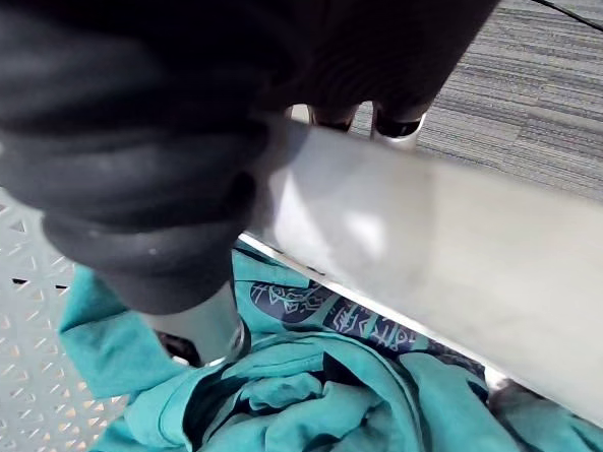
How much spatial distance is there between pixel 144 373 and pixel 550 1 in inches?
33.22

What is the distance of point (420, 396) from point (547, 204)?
0.096 m

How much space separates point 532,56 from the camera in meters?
0.567

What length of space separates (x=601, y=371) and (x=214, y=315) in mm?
83

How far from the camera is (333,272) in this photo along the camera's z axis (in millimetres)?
87

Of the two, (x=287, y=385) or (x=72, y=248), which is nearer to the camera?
(x=72, y=248)

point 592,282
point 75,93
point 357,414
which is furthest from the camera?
point 357,414

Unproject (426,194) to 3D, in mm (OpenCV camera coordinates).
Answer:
(29, -7, 72)

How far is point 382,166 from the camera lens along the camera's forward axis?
7.3 cm

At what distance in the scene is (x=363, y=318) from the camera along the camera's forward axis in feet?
0.467

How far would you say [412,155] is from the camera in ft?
0.241

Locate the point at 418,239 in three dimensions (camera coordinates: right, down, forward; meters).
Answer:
(0.028, 0.003, 0.073)

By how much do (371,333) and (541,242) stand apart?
0.297 feet

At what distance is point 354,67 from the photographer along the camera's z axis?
6.3 centimetres

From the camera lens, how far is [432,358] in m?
0.135

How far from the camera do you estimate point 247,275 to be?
0.159 m

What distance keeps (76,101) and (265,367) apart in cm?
13.9

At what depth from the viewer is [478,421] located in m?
0.112

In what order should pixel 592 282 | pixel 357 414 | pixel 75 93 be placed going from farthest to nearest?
pixel 357 414 → pixel 592 282 → pixel 75 93

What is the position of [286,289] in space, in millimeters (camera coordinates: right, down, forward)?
(-7, 32, 151)

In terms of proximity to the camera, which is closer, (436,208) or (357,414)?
(436,208)

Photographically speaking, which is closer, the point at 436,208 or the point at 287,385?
the point at 436,208

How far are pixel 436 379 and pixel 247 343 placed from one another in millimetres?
81
